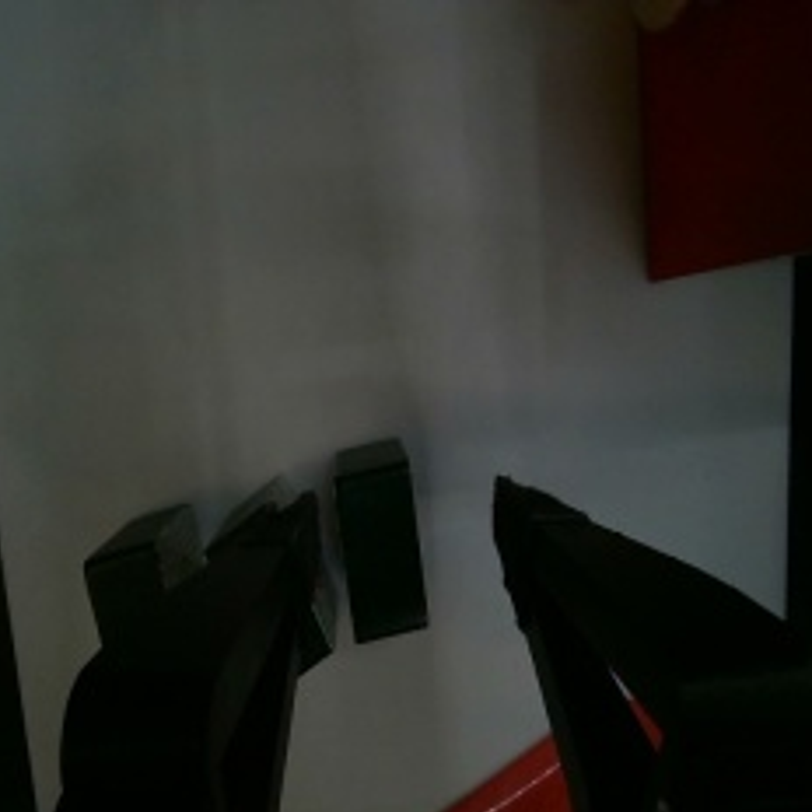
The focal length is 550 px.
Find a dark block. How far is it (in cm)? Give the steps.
Pixel: (372, 484)
Opposite edges: (344, 545), (414, 535)
Apparent span = √((414 − 344)² + (545 − 535)²) = 71 px
Actual span ≈ 1.9 cm
Distance from the camera = focal length × actual span ÷ apparent span = 550 × 1.9 ÷ 71 = 14.7 cm
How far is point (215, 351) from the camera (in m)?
0.17
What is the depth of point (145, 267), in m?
0.17
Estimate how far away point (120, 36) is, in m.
0.16
